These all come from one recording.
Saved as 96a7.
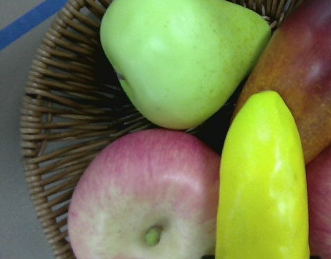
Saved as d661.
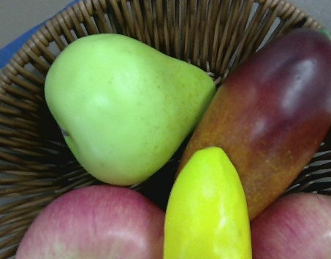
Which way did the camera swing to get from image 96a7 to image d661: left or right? right
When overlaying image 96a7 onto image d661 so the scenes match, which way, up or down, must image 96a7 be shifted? down
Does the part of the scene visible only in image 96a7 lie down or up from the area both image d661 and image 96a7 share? down
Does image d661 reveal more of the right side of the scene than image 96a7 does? yes
